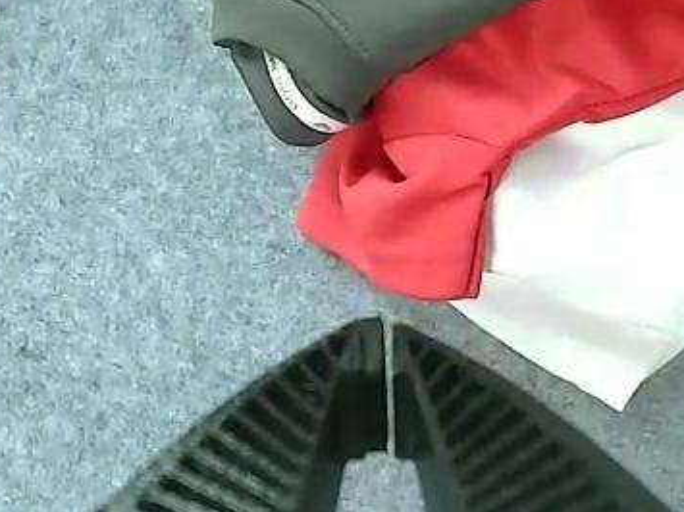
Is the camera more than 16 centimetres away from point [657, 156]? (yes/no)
yes
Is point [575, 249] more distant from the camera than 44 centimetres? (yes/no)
no
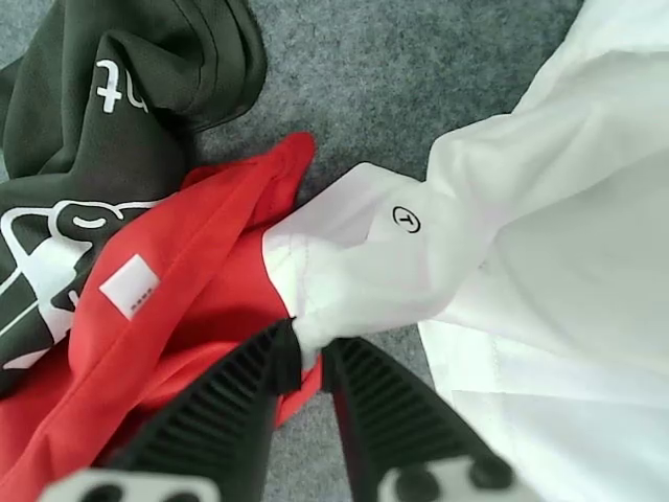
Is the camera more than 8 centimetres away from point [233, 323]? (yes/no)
yes
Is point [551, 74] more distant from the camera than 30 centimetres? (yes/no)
no
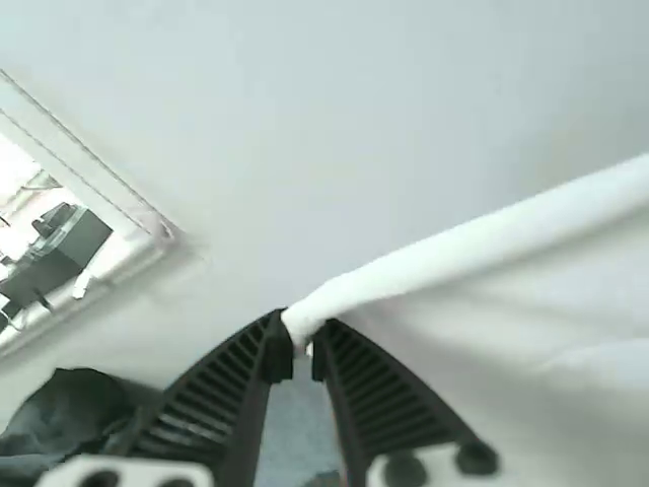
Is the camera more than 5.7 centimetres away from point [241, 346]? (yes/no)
yes
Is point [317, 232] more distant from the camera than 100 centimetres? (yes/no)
no
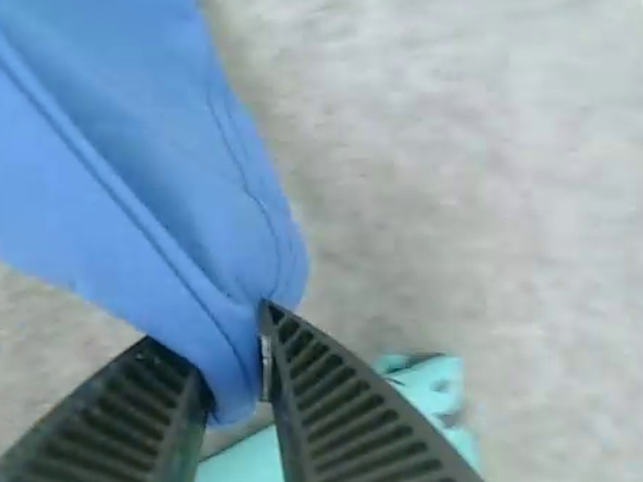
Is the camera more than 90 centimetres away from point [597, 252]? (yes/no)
no
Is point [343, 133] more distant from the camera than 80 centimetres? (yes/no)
no
